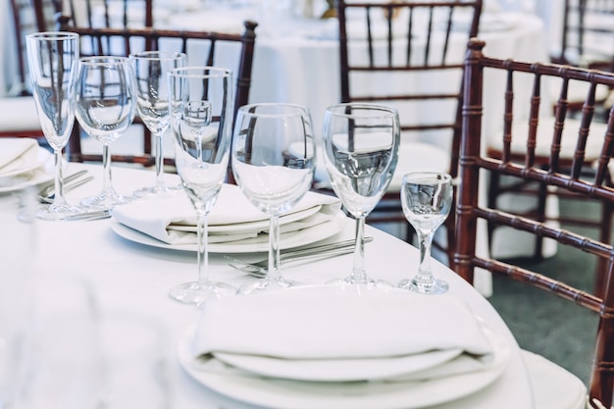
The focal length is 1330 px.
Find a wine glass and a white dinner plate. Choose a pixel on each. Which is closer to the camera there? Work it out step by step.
Wine glass: at (202, 157), depth ≈ 127.2 cm
White dinner plate: at (337, 366), depth ≈ 104.9 cm
Depths: 104.9 < 127.2
Closer to the camera: white dinner plate
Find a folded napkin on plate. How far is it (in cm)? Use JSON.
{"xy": [337, 325], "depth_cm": 109.4}
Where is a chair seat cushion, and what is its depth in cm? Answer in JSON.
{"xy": [403, 164], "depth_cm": 276.1}
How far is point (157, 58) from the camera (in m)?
1.668
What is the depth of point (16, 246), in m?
0.840
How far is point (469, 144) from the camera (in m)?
1.733
